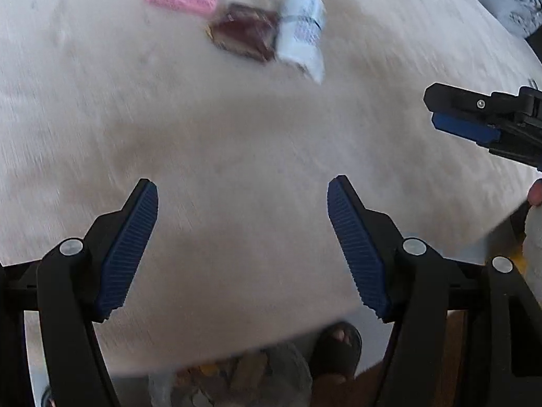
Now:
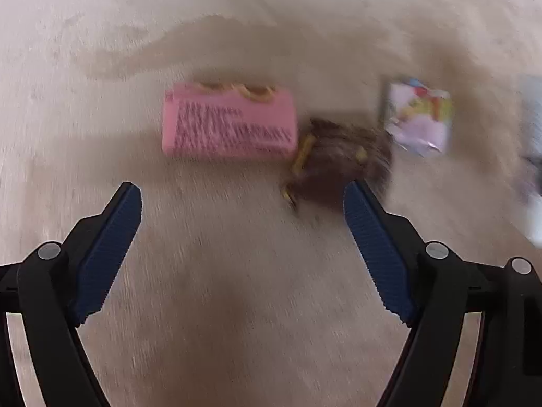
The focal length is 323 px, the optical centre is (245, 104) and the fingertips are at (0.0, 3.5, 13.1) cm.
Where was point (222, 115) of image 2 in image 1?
out of view
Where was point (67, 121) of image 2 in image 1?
out of view
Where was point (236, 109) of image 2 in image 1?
out of view
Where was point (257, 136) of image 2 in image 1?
out of view
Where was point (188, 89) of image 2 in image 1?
out of view
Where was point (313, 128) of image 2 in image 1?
[231, 6]
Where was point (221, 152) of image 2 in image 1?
out of view
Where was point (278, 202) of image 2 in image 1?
[204, 33]
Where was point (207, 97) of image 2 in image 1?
out of view
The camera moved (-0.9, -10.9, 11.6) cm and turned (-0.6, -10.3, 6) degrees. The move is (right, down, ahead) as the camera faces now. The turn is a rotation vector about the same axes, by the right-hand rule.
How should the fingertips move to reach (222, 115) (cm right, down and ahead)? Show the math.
Match in image 1: out of view, so can't triangulate
Estimated depth ~ 14.2 cm
Right of the camera = (x - centre x) * depth / focal length = (222 - 245) * 14.2 / 323 = -1.0 cm
Down from the camera = (y - centre y) * depth / focal length = (115 - 104) * 14.2 / 323 = 0.5 cm
From the fingertips = (right, down, depth) - fingertips = (-1.0, 0.5, 14.2) - (0.0, 3.5, 13.1) = (-1.0, -3.0, 1.1) cm
Would closing now pinch that exact spot? no
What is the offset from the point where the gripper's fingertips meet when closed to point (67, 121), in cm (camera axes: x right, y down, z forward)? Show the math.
Match in image 1: out of view, so can't triangulate
Estimated depth ~ 16.0 cm
Right of the camera ~ -9.9 cm
Down from the camera ~ 1.0 cm
From the fingertips = (right, down, depth) - fingertips = (-9.9, 1.0, 16.0) - (0.0, 3.5, 13.1) = (-9.9, -2.5, 2.9) cm
Would closing now pinch that exact spot? no
